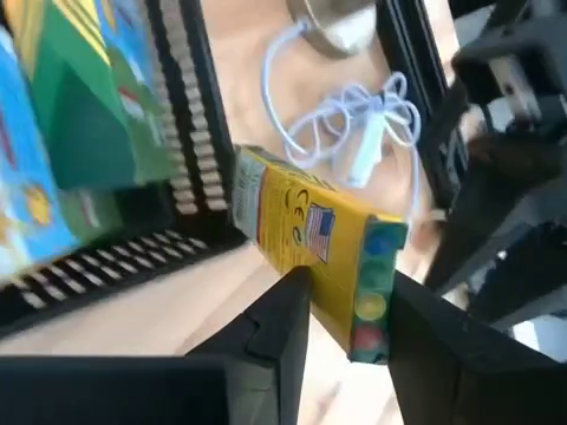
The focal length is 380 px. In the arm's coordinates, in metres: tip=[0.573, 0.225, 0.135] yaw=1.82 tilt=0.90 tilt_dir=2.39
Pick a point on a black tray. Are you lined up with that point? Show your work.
Black tray: pixel (181, 231)
Where the gripper would land, going straight down: (195, 267)
Offset right in the picture: about 0.007 m (measured parallel to the ground, though from here the point appears left of the landing spot)
Offset up in the picture: about 0.016 m
Picture right, in the arm's axes = (cos(yaw), sin(yaw)) = (cos(1.82), sin(1.82)) = (-0.247, 0.969)
Picture up, in the arm's axes = (-sin(yaw), cos(yaw)) = (-0.969, -0.247)
Move = offset right * picture right + offset up * picture up = 0.007 * (-0.247, 0.969) + 0.016 * (-0.969, -0.247) = (-0.017, 0.003) m
Goal = tip + move = (0.573, 0.225) + (-0.017, 0.003) = (0.556, 0.228) m
Distance to move = sqrt((-0.017)^2 + 0.003^2) = 0.017 m
Lined up (within 0.02 m)? 0.017 < 0.02, so yes
